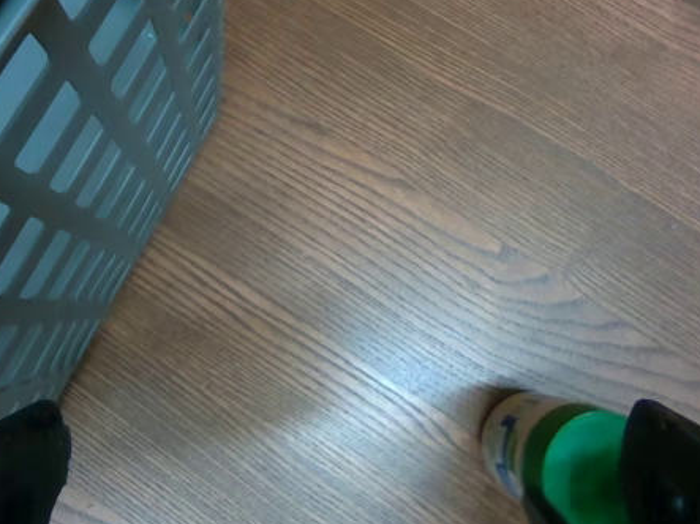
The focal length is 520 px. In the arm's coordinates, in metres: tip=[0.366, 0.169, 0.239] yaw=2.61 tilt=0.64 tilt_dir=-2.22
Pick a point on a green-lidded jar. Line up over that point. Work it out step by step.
Green-lidded jar: at (550, 437)
Where the gripper would land: (285, 369)
Offset right in the picture: about 0.132 m
Offset up in the picture: about -0.030 m
Picture right, in the arm's axes = (cos(yaw), sin(yaw)) = (cos(2.61), sin(2.61)) = (-0.862, 0.507)
Picture up, in the arm's axes = (-sin(yaw), cos(yaw)) = (-0.507, -0.862)
Move = offset right * picture right + offset up * picture up = 0.132 * (-0.862, 0.507) + (-0.030) * (-0.507, -0.862) = (-0.099, 0.093) m
New position = tip + move = (0.366, 0.169) + (-0.099, 0.093) = (0.267, 0.262) m
Distance to move = sqrt((-0.099)^2 + 0.093^2) = 0.136 m
Lined up already (within 0.02 m)? 0.136 >= 0.02, so no
